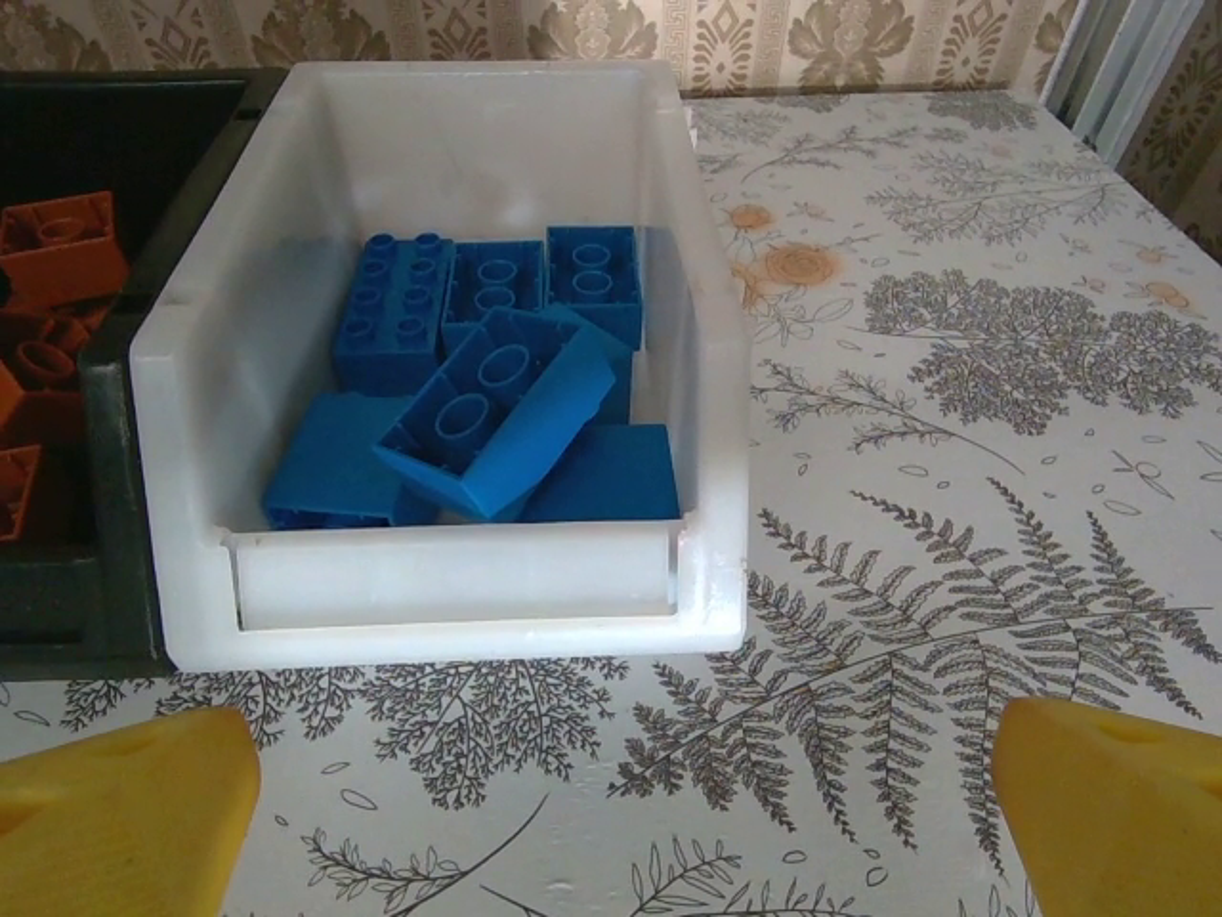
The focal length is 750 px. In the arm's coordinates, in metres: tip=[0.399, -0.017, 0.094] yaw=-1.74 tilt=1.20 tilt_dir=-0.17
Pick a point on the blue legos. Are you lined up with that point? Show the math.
Blue legos: at (487, 392)
Spot straight below the gripper: (624, 903)
Gap right in the image ≈ -0.030 m
Gap up in the image ≈ 0.091 m
Image right, in the arm's axes = (cos(yaw), sin(yaw)) = (cos(-1.74), sin(-1.74)) = (-0.168, -0.986)
Image up, in the arm's axes = (-sin(yaw), cos(yaw)) = (0.986, -0.168)
Move = gap right * image right + gap up * image up = -0.030 * (-0.168, -0.986) + 0.091 * (0.986, -0.168) = (0.095, 0.014) m
Target = tip + move = (0.399, -0.017) + (0.095, 0.014) = (0.494, -0.003) m
Distance to move = sqrt(0.095^2 + 0.014^2) = 0.096 m
Lined up (within 0.02 m)? 0.096 >= 0.02, so no
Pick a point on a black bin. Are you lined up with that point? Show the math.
Black bin: at (115, 497)
Spot straight below the gripper: (624, 903)
Gap right in the image ≈ -0.100 m
Gap up in the image ≈ 0.059 m
Image right, in the arm's axes = (cos(yaw), sin(yaw)) = (cos(-1.74), sin(-1.74)) = (-0.168, -0.986)
Image up, in the arm's axes = (-sin(yaw), cos(yaw)) = (0.986, -0.168)
Move = gap right * image right + gap up * image up = -0.100 * (-0.168, -0.986) + 0.059 * (0.986, -0.168) = (0.075, 0.089) m
Target = tip + move = (0.399, -0.017) + (0.075, 0.089) = (0.474, 0.072) m
Distance to move = sqrt(0.075^2 + 0.089^2) = 0.116 m
Lined up (within 0.02 m)? 0.116 >= 0.02, so no
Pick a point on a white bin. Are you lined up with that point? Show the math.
White bin: at (711, 383)
Spot straight below the gripper: (624, 903)
Gap right in the image ≈ 0.019 m
Gap up in the image ≈ 0.076 m
Image right, in the arm's axes = (cos(yaw), sin(yaw)) = (cos(-1.74), sin(-1.74)) = (-0.168, -0.986)
Image up, in the arm's axes = (-sin(yaw), cos(yaw)) = (0.986, -0.168)
Move = gap right * image right + gap up * image up = 0.019 * (-0.168, -0.986) + 0.076 * (0.986, -0.168) = (0.072, -0.032) m
Target = tip + move = (0.399, -0.017) + (0.072, -0.032) = (0.471, -0.049) m
Distance to move = sqrt(0.072^2 + (-0.032)^2) = 0.079 m
Lined up (within 0.02 m)? 0.079 >= 0.02, so no
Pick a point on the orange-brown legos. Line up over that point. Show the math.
Orange-brown legos: at (48, 249)
Spot straight below the gripper: (624, 903)
Gap right in the image ≈ -0.171 m
Gap up in the image ≈ 0.165 m
Image right, in the arm's axes = (cos(yaw), sin(yaw)) = (cos(-1.74), sin(-1.74)) = (-0.168, -0.986)
Image up, in the arm's axes = (-sin(yaw), cos(yaw)) = (0.986, -0.168)
Move = gap right * image right + gap up * image up = -0.171 * (-0.168, -0.986) + 0.165 * (0.986, -0.168) = (0.191, 0.141) m
Target = tip + move = (0.399, -0.017) + (0.191, 0.141) = (0.590, 0.124) m
Distance to move = sqrt(0.191^2 + 0.141^2) = 0.237 m
Lined up to begin with (within 0.02 m)? 0.237 >= 0.02, so no
